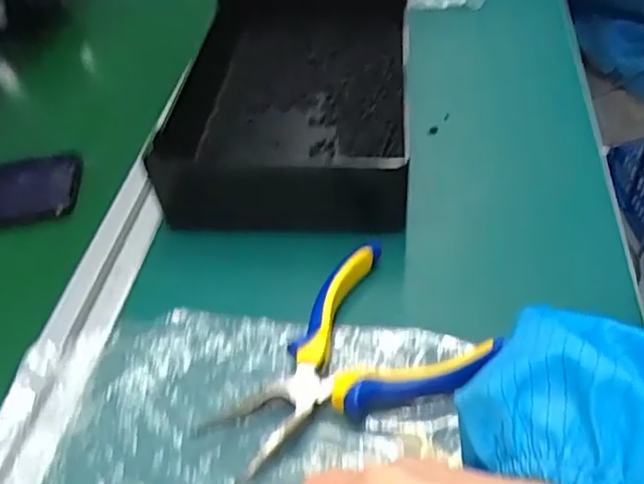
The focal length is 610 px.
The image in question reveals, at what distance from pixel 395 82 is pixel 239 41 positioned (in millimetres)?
131

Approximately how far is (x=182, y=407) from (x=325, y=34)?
1.153ft

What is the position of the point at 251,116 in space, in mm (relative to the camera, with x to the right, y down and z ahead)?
(-55, -97, 486)

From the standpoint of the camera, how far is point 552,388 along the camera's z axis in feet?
0.642

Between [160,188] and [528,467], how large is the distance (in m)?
0.278

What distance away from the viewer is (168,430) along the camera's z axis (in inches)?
11.90

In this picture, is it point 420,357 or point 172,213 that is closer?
point 420,357

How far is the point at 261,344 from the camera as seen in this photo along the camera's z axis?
33.9 cm

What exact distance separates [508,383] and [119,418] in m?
0.201

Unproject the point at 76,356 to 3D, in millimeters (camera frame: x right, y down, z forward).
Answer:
(-135, 63, 337)

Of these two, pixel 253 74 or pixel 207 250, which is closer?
pixel 207 250

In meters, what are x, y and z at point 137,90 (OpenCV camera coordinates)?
(-0.508, -0.415, 1.742)

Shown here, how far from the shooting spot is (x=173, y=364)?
33.1 cm

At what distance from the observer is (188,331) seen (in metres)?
0.345

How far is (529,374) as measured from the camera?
201 millimetres

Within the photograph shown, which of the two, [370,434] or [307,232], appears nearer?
[370,434]

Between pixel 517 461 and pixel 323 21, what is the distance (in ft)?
1.409

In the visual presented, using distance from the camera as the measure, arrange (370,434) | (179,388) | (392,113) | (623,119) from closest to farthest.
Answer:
(370,434)
(179,388)
(392,113)
(623,119)

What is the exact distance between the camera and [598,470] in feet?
0.593

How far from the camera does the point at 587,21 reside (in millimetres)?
748

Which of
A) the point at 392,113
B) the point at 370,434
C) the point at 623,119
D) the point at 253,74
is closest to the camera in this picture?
the point at 370,434

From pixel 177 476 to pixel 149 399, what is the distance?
0.048m

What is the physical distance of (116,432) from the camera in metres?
0.303
